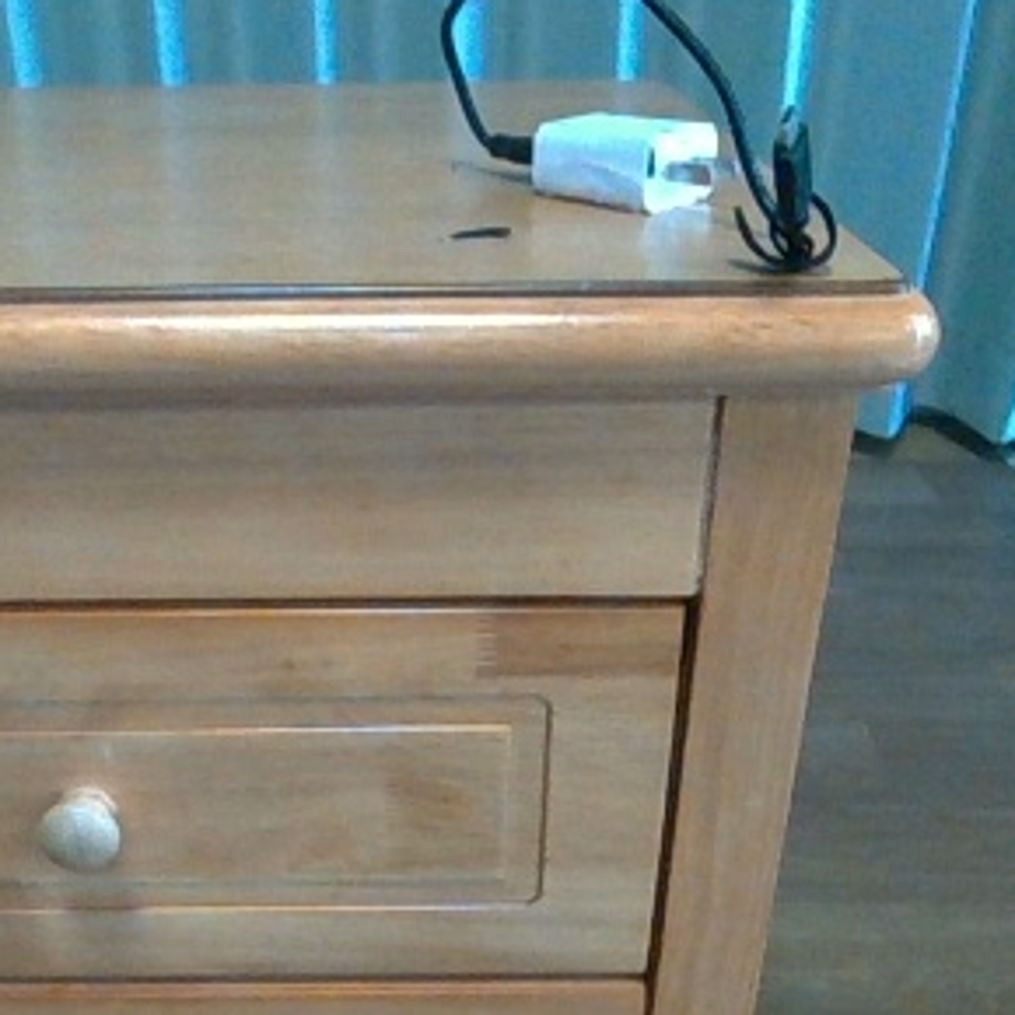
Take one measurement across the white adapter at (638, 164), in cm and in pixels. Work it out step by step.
Actual size ≈ 6.0 cm
Edges: (532, 153), (713, 172)
Apparent size = √((713 − 532)² + (172 − 153)²) = 182 px
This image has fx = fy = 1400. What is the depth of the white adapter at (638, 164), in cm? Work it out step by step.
Distance = focal length × actual size / apparent size = 1400 × 6.0 / 182 = 46.2 cm
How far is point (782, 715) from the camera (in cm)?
42.7
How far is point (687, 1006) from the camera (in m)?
0.492
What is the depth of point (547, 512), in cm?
39.3
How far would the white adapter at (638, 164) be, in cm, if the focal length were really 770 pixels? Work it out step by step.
Distance = focal length × actual size / apparent size = 770 × 6.0 / 182 = 25.4 cm
